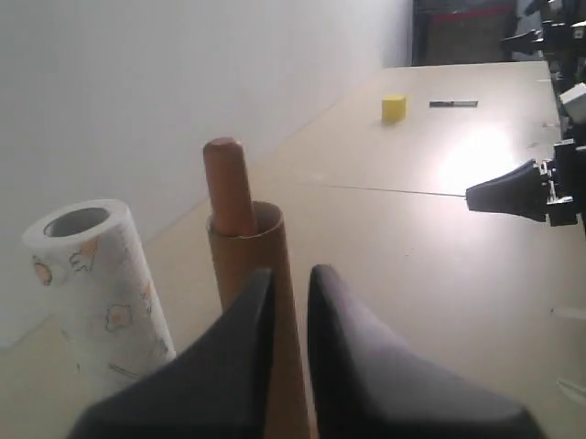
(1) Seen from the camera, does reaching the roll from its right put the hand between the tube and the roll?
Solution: yes
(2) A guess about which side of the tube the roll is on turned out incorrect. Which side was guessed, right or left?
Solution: right
